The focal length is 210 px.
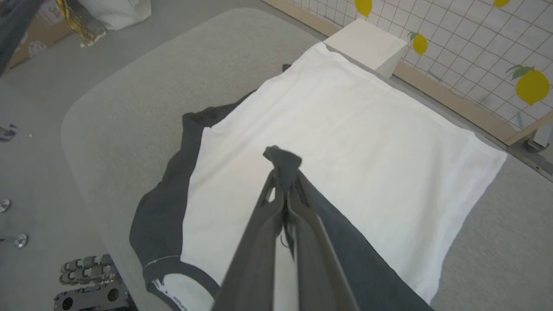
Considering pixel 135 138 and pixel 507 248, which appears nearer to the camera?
pixel 507 248

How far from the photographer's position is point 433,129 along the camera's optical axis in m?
0.31

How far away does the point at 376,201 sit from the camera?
25.6cm

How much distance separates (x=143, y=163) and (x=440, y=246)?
397mm

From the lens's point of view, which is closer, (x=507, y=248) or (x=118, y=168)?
(x=507, y=248)

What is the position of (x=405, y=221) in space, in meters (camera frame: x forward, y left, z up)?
(0.242, -0.149, -0.078)

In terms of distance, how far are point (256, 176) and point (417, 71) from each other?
0.83 metres

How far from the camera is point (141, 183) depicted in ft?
0.98

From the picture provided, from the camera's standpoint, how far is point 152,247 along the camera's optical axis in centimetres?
25.1

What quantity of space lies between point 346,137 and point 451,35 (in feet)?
2.15

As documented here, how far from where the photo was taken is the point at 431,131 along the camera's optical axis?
0.31 metres

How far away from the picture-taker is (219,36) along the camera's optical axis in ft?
1.49

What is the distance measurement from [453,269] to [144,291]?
0.34m

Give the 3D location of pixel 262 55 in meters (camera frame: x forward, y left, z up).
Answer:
(0.410, 0.027, 0.193)

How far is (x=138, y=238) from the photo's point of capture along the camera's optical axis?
0.843 ft

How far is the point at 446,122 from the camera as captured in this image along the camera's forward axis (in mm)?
318

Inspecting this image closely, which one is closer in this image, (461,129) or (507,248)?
(507,248)

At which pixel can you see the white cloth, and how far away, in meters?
(354, 126), 0.312 meters
